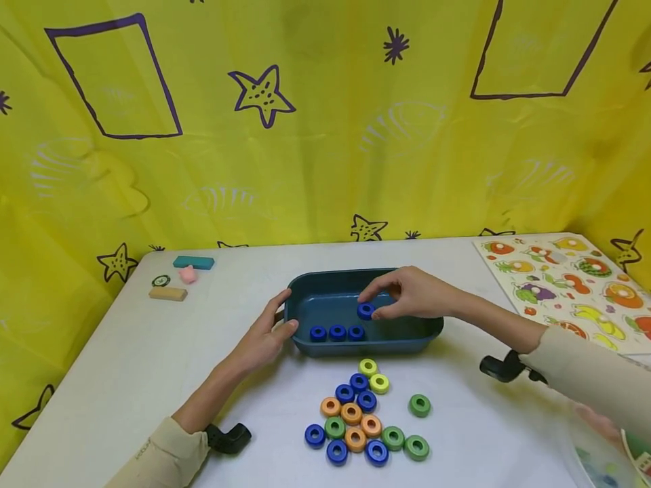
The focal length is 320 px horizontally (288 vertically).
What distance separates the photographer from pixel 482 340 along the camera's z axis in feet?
1.800

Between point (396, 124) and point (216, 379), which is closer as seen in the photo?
point (216, 379)

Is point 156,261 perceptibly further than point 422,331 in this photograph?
Yes

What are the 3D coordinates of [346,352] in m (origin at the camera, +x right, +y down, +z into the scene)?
(0.033, 0.194, 0.520)

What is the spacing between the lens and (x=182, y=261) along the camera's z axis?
27.63 inches

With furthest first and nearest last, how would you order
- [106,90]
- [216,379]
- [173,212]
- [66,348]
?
[173,212]
[66,348]
[106,90]
[216,379]

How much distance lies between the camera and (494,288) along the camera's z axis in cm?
61.7

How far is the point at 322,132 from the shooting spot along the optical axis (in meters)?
0.554

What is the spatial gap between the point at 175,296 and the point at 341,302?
337mm

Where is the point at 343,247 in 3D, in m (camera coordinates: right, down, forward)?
(0.039, 0.010, 0.731)

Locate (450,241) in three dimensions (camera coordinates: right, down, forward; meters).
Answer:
(0.276, -0.006, 0.739)

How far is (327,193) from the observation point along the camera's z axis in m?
0.657

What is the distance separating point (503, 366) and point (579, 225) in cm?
50.9

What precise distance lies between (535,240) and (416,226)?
24.0 centimetres

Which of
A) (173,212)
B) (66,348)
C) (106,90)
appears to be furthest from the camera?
(173,212)

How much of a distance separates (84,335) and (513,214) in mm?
895

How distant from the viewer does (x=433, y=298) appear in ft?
1.459

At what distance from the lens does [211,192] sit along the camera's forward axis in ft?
2.066

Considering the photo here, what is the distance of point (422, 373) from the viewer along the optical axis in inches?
19.89

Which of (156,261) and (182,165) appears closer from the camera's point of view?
(182,165)

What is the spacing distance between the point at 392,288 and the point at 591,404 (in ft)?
0.827

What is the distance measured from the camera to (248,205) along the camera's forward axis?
663 mm

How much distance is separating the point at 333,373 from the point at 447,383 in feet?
0.550
